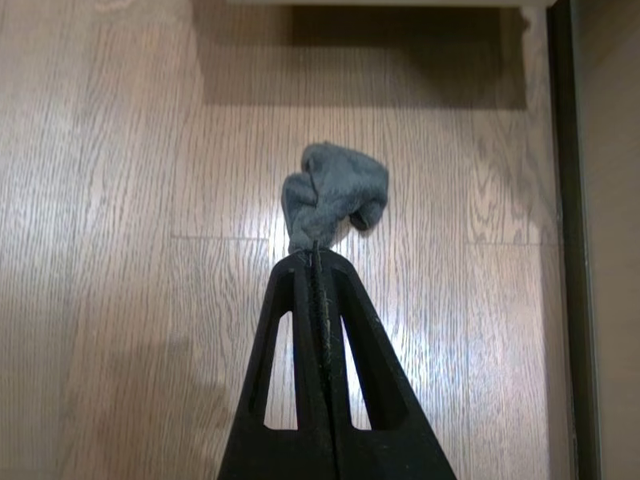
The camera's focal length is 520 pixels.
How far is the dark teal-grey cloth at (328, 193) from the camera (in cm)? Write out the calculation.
Real size ~ 13.1 cm
Endpoints: (281, 201), (387, 185)
Apparent size = sqrt((387 - 281)**2 + (201 - 185)**2) = 107 px
Depth = focal length * real size / apparent size = 520 * 13.1 / 107 = 63.7 cm
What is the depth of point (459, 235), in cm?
65.7
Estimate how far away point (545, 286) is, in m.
0.644
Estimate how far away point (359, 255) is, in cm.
65.0
